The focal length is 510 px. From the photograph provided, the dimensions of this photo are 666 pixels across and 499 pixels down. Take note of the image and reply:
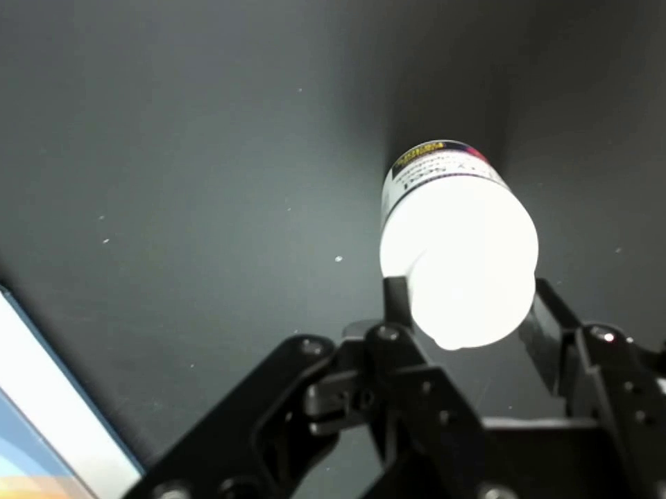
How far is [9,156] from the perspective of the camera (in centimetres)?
26.2

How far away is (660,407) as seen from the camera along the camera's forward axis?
8.7 centimetres

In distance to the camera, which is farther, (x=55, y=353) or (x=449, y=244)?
(x=55, y=353)

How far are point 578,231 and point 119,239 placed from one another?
0.236 metres

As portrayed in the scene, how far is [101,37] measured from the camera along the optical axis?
234mm

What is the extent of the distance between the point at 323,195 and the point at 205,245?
69 mm

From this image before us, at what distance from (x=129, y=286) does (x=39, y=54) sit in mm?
118

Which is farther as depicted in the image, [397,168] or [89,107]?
[89,107]

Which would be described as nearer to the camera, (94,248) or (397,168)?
(397,168)

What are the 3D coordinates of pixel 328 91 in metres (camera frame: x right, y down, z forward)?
(-0.002, -0.072, 0.234)

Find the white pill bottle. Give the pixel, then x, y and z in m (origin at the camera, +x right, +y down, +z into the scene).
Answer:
[456, 219], at (0.039, -0.009, 0.156)

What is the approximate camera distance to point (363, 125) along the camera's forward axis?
23.8 centimetres

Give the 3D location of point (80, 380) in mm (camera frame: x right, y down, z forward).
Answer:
(-148, 78, 316)

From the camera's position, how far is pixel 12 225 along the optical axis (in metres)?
0.277

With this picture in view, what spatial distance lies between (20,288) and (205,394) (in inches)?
4.55

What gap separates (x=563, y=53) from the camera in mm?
217

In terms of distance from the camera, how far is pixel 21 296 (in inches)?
11.63

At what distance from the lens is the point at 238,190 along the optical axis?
0.257m
